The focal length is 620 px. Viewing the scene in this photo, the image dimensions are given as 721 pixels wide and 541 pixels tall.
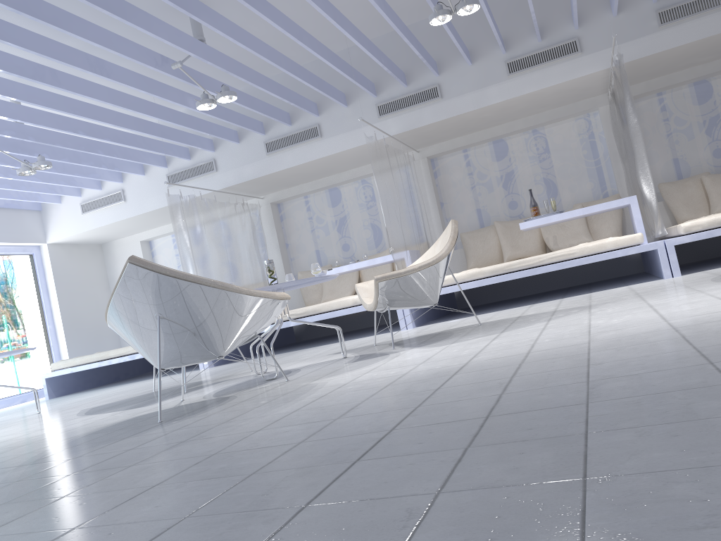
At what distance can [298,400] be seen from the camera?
2.49 m

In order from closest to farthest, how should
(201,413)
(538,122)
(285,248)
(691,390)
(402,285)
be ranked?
(691,390), (201,413), (402,285), (538,122), (285,248)

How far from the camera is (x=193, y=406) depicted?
313cm

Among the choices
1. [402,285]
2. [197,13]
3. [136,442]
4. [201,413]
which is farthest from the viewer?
[197,13]

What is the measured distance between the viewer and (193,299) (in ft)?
9.47

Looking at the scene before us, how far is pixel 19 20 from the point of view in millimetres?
4931

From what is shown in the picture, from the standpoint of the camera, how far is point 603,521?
30.4 inches

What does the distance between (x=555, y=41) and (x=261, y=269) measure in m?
4.24

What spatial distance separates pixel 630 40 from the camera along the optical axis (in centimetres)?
585

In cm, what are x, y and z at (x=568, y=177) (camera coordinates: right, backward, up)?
(240, -721, 107)

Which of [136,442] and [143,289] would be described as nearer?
[136,442]

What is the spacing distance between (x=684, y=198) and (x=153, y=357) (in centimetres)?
572

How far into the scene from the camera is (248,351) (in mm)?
7126

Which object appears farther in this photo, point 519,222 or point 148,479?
point 519,222

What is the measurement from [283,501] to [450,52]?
6.02 metres

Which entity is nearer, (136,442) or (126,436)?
(136,442)

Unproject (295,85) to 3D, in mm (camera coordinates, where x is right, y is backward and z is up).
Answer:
(-737, -7066, 2092)

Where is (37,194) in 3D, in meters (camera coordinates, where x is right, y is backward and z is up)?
(-4.12, -7.97, 0.97)

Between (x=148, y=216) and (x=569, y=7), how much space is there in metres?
5.52

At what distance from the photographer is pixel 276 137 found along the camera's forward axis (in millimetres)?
7170

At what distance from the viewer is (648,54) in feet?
19.0

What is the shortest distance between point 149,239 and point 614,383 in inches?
333

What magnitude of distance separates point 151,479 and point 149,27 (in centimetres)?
362
